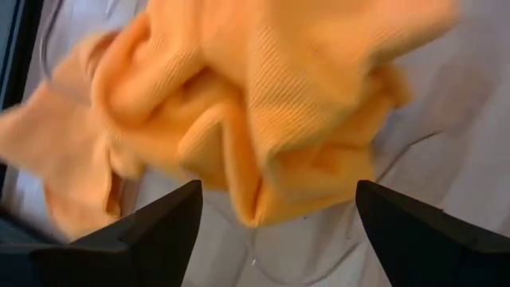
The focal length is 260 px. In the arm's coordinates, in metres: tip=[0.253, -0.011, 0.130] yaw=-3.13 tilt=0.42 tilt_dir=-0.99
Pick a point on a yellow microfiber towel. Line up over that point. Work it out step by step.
Yellow microfiber towel: pixel (197, 95)
Going straight down, the gripper lands at: (289, 181)
Gap right in the picture ≈ -0.066 m
Gap up in the picture ≈ 0.055 m
Picture right, in the arm's axes = (cos(yaw), sin(yaw)) = (cos(-3.13), sin(-3.13)) = (-1.000, -0.012)
Picture up, in the arm's axes = (-sin(yaw), cos(yaw)) = (0.012, -1.000)
Move = gap right × picture right + gap up × picture up = -0.066 × (-1.000, -0.012) + 0.055 × (0.012, -1.000) = (0.067, -0.054) m
New position = tip + move = (0.253, -0.011) + (0.067, -0.054) = (0.320, -0.065) m
Distance to move = √(0.067² + (-0.054)²) = 0.086 m
Lined up before moving (within 0.02 m)? 0.086 ≥ 0.02, so no
